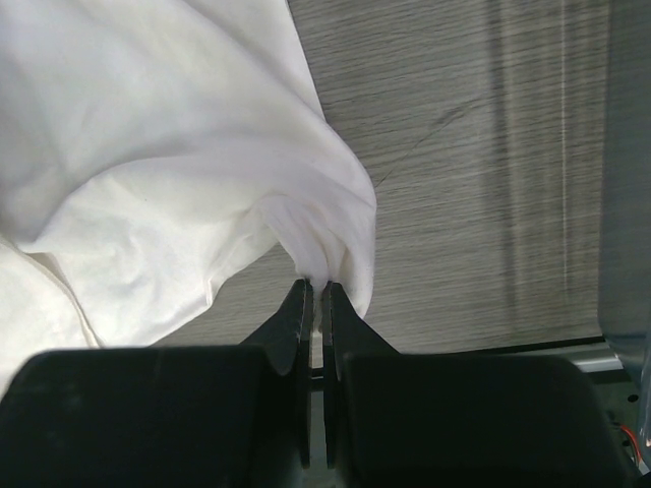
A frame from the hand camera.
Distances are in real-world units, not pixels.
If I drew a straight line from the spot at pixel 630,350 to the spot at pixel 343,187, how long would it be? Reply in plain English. Estimated: 0.206 m.
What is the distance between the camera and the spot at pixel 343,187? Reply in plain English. That's 0.212 m.
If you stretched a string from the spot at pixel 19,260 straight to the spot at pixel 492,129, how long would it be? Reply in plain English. That's roughly 0.282 m.
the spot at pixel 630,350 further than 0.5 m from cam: No.
